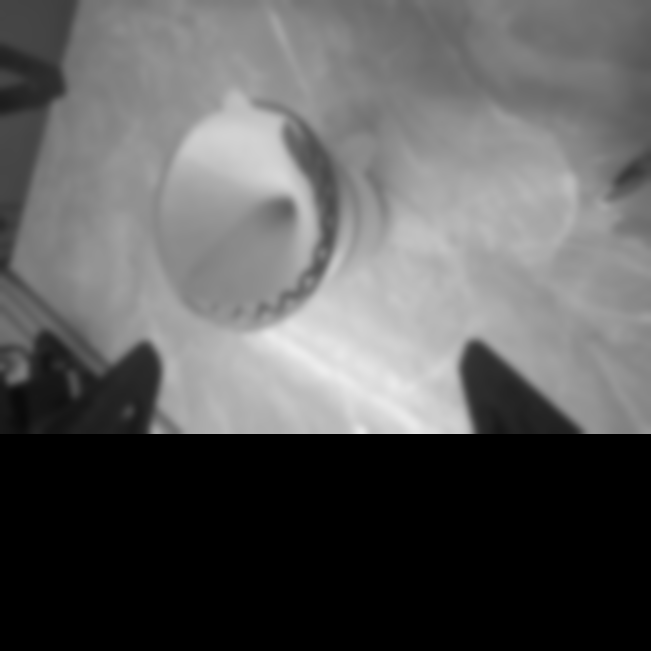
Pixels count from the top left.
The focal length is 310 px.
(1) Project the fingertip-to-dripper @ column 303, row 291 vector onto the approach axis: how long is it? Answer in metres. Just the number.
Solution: 0.045
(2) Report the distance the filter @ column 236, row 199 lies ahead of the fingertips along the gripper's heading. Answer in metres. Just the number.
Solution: 0.117
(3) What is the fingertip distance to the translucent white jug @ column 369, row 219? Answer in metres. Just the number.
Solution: 0.185
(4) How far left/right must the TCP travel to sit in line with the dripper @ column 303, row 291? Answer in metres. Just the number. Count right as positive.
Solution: -0.004
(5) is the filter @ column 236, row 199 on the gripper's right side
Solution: Nope.
